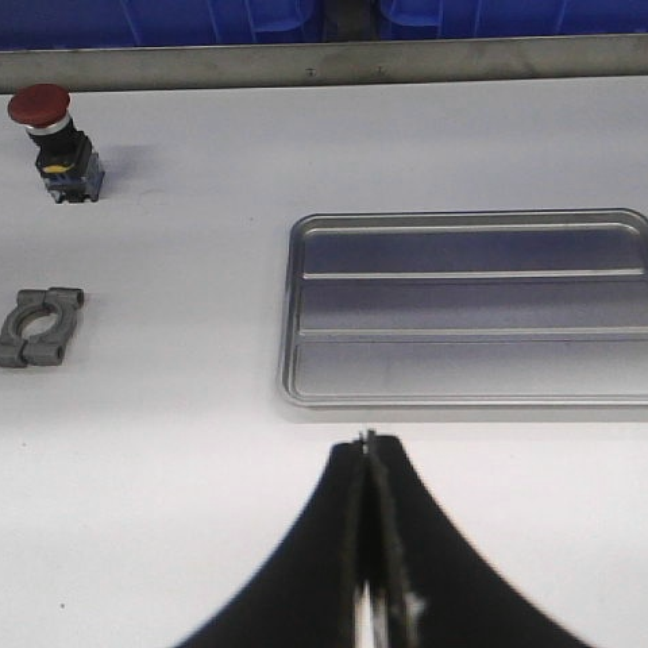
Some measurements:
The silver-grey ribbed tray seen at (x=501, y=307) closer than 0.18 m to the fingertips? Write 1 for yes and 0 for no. 0
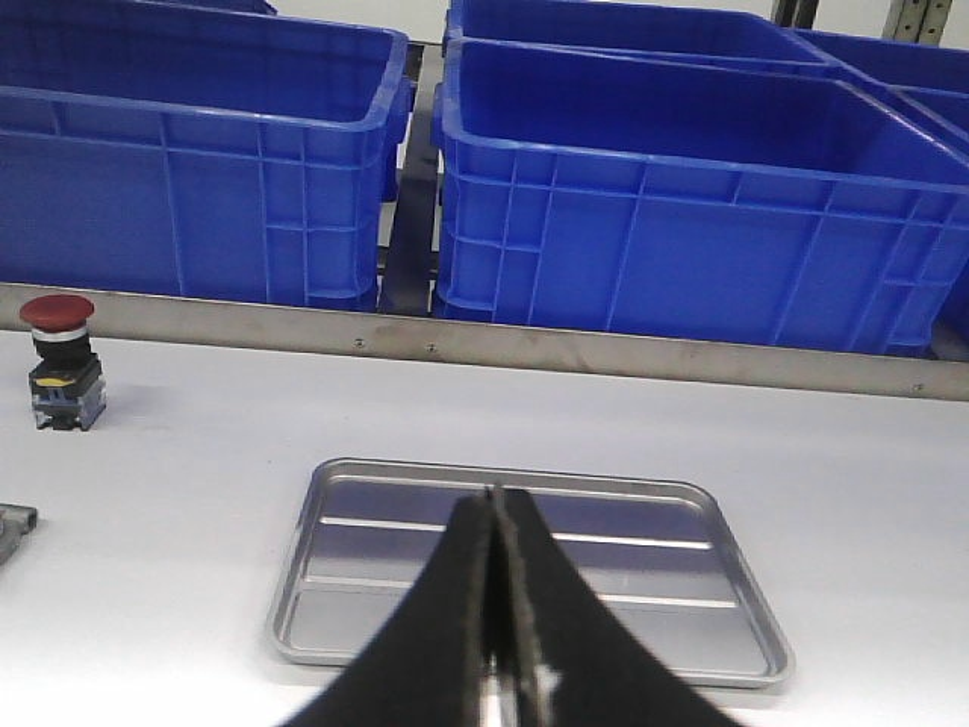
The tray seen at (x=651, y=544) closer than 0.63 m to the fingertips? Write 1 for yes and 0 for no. 1
